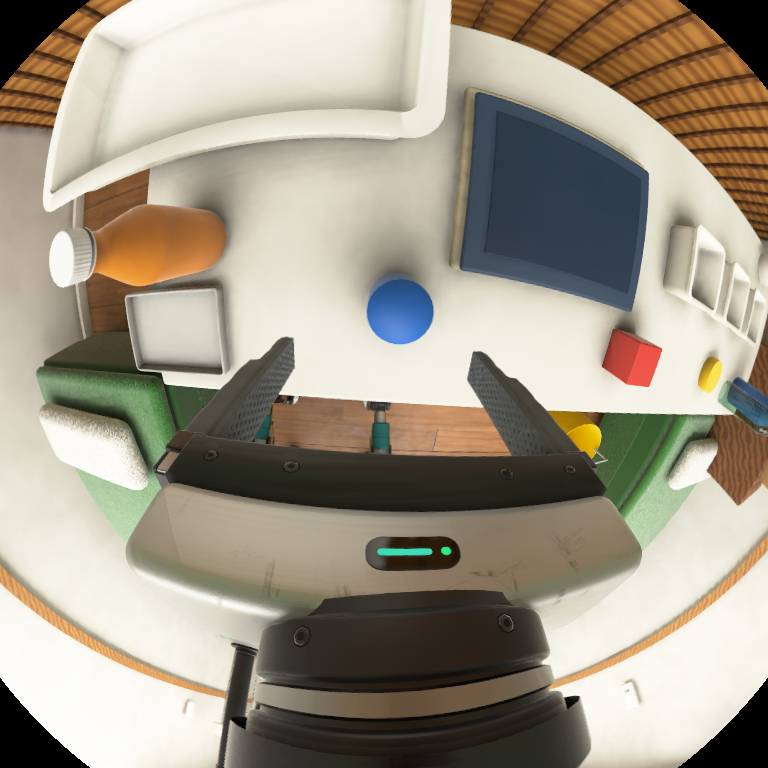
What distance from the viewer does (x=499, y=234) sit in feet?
0.656

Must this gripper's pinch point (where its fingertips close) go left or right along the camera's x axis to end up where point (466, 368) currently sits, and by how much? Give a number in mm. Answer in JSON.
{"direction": "right", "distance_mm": 83}

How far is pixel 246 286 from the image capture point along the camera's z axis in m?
0.239

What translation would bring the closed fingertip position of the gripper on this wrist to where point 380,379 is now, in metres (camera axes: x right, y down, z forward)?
(-0.003, 0.014, 0.078)

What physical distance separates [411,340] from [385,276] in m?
0.063

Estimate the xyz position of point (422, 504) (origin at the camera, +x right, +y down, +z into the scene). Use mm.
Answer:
(9, 28, 64)

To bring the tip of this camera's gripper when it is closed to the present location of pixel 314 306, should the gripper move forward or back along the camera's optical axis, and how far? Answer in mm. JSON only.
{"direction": "forward", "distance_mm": 44}

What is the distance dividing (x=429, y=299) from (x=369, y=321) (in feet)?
0.148

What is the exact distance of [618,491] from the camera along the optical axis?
105.8 centimetres

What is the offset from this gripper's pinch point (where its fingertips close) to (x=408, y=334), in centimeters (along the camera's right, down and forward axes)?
(1.8, -1.7, -0.5)

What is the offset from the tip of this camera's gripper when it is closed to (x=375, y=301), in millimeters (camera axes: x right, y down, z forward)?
(-5, -38, -13)

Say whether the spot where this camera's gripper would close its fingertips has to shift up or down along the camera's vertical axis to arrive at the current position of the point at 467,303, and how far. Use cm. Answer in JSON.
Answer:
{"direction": "up", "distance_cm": 5.6}

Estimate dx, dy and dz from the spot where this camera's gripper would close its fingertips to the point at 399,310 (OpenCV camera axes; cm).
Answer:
(1.1, -3.2, -1.4)

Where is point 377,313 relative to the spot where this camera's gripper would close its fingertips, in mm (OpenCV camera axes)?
(-4, -30, -11)

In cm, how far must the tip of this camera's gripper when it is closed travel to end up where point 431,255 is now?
10.5

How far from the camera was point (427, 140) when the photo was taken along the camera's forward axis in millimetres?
186

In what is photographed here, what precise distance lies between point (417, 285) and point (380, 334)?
44mm

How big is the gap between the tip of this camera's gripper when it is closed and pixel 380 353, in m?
0.067

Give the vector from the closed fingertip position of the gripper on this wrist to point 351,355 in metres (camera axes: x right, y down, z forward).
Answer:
(-0.030, -0.009, 0.066)

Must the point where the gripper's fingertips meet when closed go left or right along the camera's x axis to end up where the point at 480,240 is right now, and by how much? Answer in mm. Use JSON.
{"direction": "right", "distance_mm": 77}
